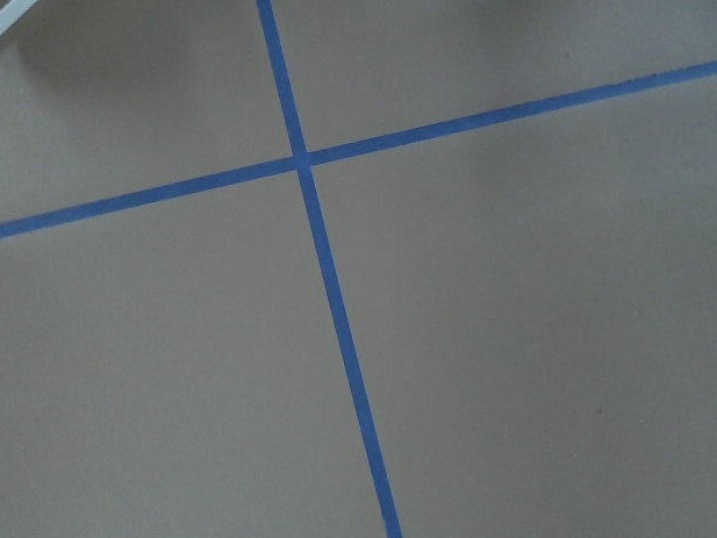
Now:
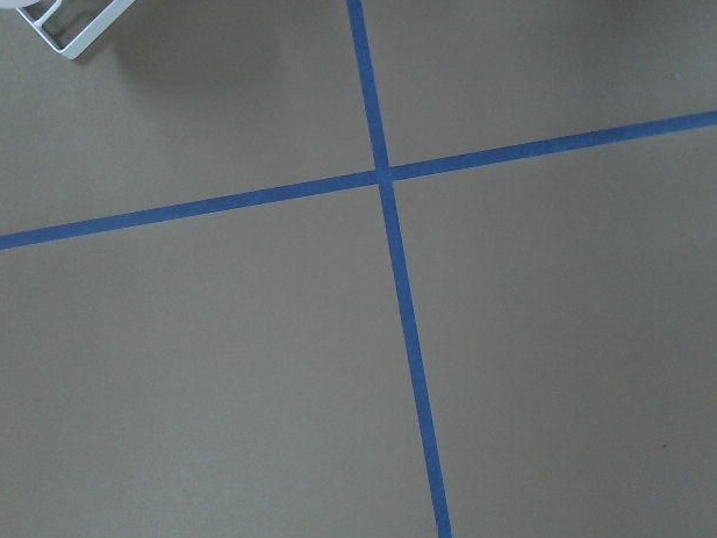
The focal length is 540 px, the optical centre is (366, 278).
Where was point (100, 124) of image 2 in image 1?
[3, 126]
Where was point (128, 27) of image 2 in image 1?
[31, 28]
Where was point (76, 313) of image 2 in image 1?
out of view
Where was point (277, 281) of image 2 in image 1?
[198, 275]
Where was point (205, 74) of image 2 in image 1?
[113, 71]
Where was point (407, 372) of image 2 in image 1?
[340, 358]
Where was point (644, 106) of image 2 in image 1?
[544, 83]
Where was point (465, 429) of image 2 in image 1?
[404, 412]
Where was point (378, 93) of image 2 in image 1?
[290, 82]
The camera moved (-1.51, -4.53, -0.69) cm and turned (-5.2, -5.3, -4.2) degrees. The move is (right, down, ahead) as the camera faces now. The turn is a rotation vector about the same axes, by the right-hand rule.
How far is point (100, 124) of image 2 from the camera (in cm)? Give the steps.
Same point in image 1: (3, 126)
Lens distortion: small
With the camera's turn undone = (3, 126) rotated by (5.2, 5.3, 4.2) degrees = (75, 57)
Disparity in y = 57 − 124 = -67 px
Pixels from centre = 57 − 278 = -221 px
Depth = (focal length × move down − pixels from centre × move ahead) ÷ disparity = (540 × (-4.53) − (-221) × (-0.69)) ÷ (-67) = (-2446.2 − 152.49) ÷ (-67) = -2598.69 ÷ (-67) = 38.8 cm
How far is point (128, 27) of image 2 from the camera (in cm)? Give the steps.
Same point in image 1: (31, 28)
Lens distortion: small
With the camera's turn undone = (31, 28) rotated by (5.2, 5.3, 4.2) degrees = (103, -42)
Disparity in y = -42 − 27 = -69 px
Pixels from centre = -42 − 278 = -320 px
Depth = (focal length × move down − pixels from centre × move ahead) ÷ disparity = (540 × (-4.53) − (-320) × (-0.69)) ÷ (-69) = (-2446.2 − 220.8) ÷ (-69) = -2667 ÷ (-69) = 38.7 cm
